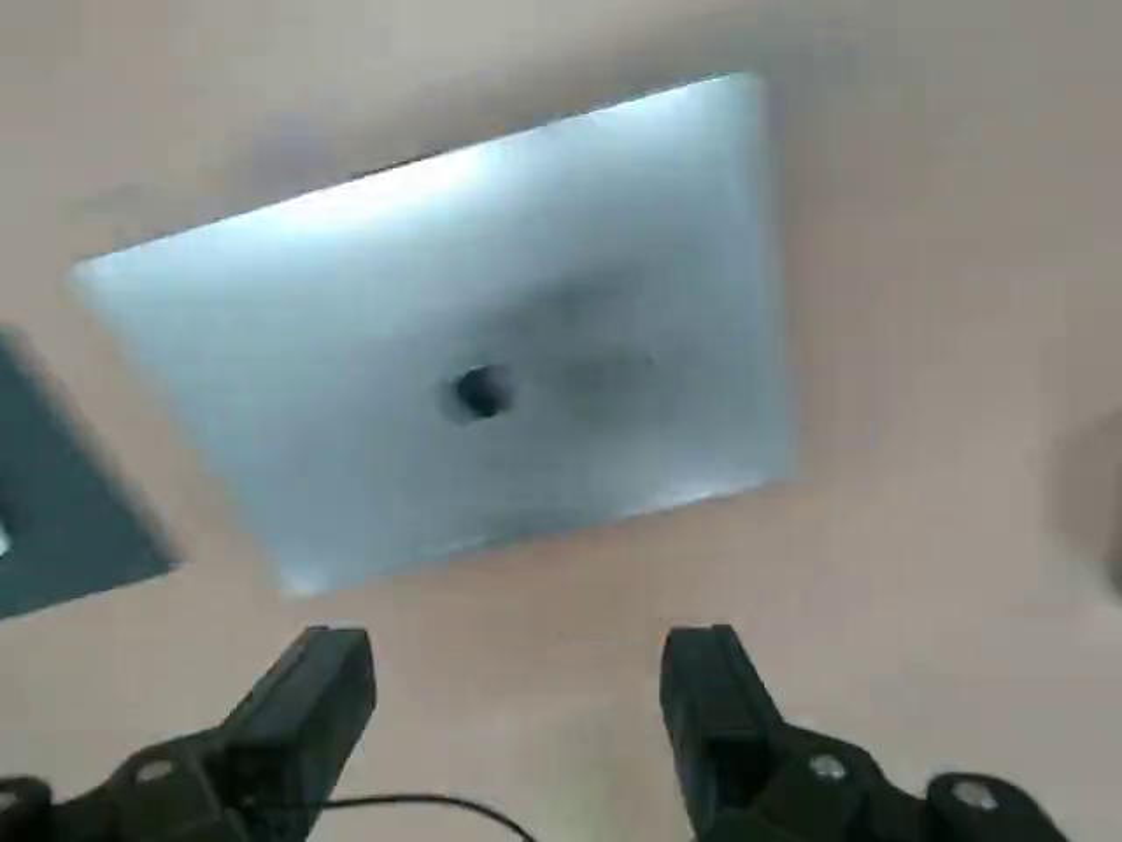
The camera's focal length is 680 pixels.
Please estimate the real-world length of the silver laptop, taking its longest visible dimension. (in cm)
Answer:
30.8 centimeters
